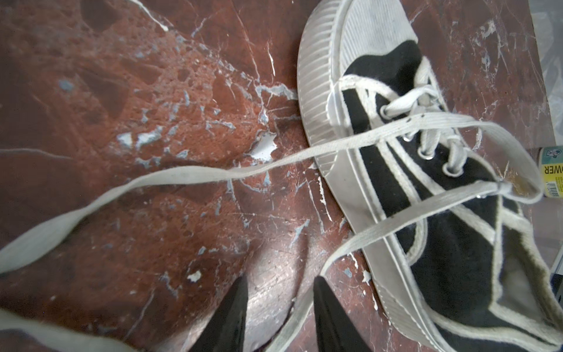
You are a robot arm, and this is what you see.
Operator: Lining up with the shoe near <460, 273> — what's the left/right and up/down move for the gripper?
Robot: Right: 0.089 m and up: 0.004 m.
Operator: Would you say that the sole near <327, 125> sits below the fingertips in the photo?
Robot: No.
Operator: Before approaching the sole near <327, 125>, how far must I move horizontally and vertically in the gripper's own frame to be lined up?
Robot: Right: 0.029 m and up: 0.060 m.
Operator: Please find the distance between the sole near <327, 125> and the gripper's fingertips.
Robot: Around 0.086 m.
